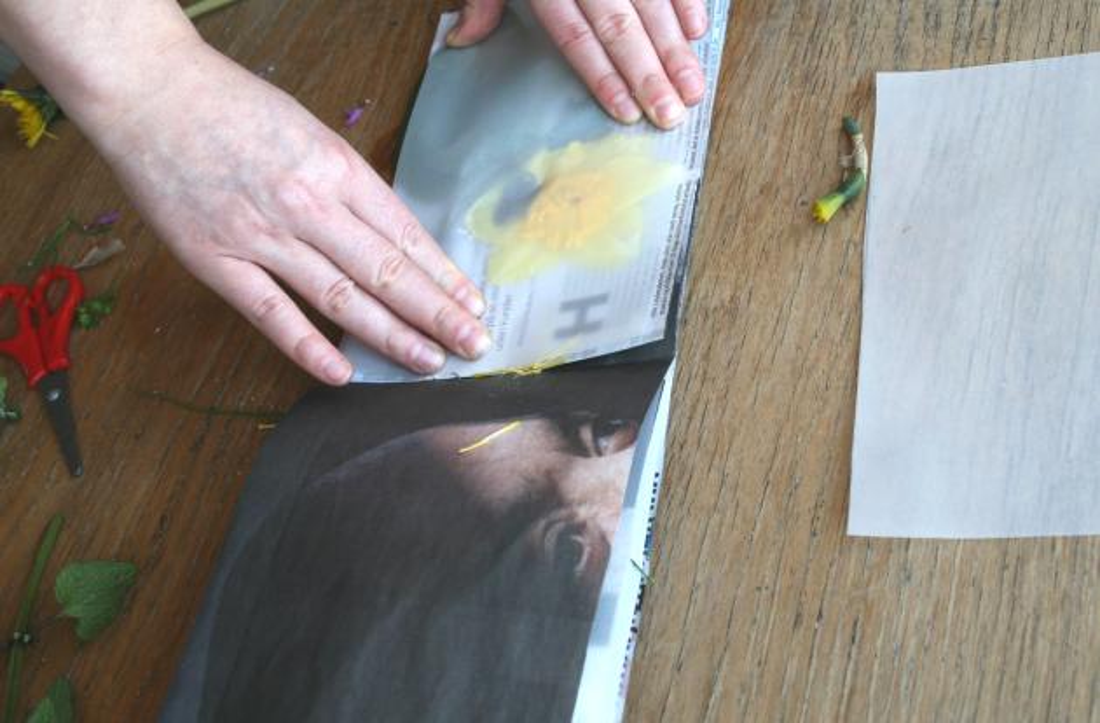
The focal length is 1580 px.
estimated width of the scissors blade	1.2 centimetres
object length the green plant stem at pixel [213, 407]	7.1 centimetres
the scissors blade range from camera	78.9 centimetres
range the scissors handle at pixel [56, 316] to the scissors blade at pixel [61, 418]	6.2 centimetres
